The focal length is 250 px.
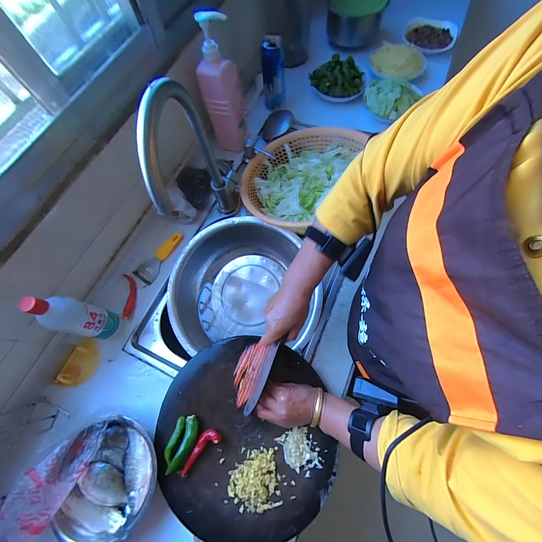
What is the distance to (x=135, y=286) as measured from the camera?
0.617 meters

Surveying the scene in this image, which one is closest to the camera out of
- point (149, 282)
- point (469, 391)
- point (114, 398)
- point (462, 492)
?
point (469, 391)

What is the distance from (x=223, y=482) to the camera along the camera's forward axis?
44.0 cm

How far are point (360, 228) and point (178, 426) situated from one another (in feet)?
1.536

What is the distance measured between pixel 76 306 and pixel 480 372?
1.907 ft

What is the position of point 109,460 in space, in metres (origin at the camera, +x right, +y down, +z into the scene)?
(-0.293, 0.344, 0.458)

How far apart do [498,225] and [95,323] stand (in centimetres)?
60.6

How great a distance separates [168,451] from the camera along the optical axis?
442 mm

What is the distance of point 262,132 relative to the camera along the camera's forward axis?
2.539 ft

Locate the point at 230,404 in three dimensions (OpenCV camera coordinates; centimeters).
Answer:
(-7.8, 25.7, 48.7)

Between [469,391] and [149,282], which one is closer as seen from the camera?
[469,391]

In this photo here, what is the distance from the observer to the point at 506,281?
0.167 metres

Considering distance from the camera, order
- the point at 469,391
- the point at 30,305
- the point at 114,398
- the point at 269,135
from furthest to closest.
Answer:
the point at 269,135 > the point at 114,398 > the point at 30,305 > the point at 469,391

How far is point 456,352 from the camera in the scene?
205 mm

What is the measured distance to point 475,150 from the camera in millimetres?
207

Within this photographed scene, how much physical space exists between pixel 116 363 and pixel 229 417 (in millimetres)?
284

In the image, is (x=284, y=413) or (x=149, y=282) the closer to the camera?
(x=284, y=413)

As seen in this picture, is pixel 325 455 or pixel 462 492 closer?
pixel 462 492

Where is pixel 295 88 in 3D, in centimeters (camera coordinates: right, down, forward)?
(7.5, -56.8, 78.5)

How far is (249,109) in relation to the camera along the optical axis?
0.784m

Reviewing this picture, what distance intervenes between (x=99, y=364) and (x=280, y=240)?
19.64 inches

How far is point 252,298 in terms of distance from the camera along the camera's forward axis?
0.678m

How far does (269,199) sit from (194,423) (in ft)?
1.790
